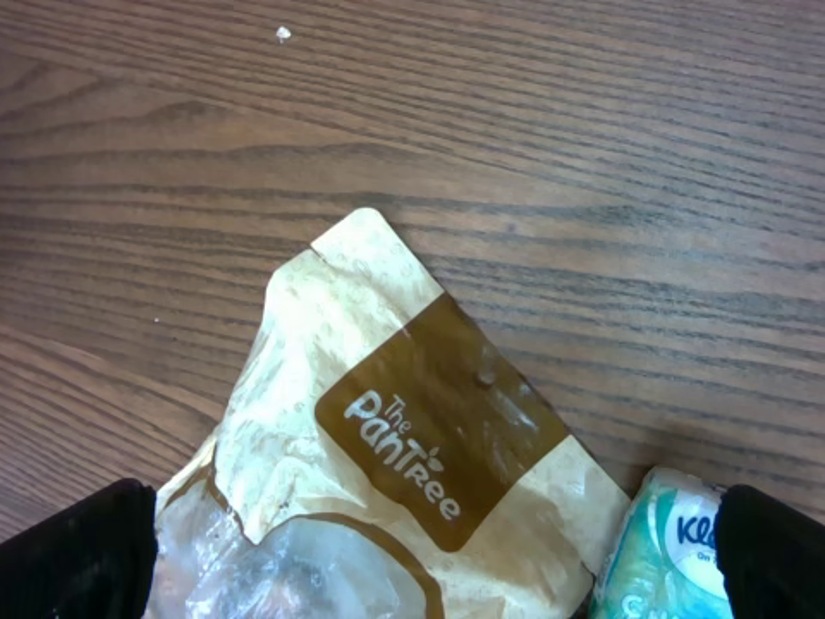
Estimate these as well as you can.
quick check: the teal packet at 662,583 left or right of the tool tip right
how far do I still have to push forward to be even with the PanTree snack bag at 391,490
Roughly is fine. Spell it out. seven centimetres
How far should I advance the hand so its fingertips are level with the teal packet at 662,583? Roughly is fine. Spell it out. five centimetres
